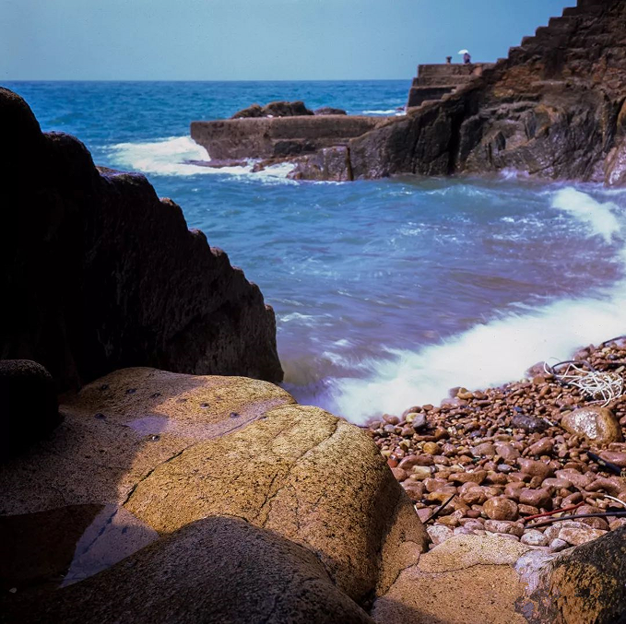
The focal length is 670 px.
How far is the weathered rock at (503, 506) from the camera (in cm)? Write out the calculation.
Opposite edges: (482, 508), (518, 508)
Actual size ≈ 19.6 cm
Size in the image = 518 − 482 = 36 px
Distance = focal length × actual size ÷ size in the image = 670 × 19.6 ÷ 36 = 364.8 cm
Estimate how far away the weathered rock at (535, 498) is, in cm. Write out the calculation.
Opposite edges: (518, 497), (551, 499)
Actual size ≈ 18.4 cm
Size in the image = √((551 − 518)² + (499 − 497)²) = 33 px
Distance = focal length × actual size ÷ size in the image = 670 × 18.4 ÷ 33 = 373.6 cm
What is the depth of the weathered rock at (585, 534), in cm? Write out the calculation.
Opposite edges: (559, 531), (606, 532)
Actual size ≈ 21.5 cm
Size in the image = √((606 − 559)² + (532 − 531)²) = 47 px
Distance = focal length × actual size ÷ size in the image = 670 × 21.5 ÷ 47 = 306.5 cm
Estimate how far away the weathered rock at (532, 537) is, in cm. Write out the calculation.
Opposite edges: (520, 538), (548, 540)
Actual size ≈ 13.2 cm
Size in the image = √((548 − 520)² + (540 − 538)²) = 28 px
Distance = focal length × actual size ÷ size in the image = 670 × 13.2 ÷ 28 = 315.9 cm
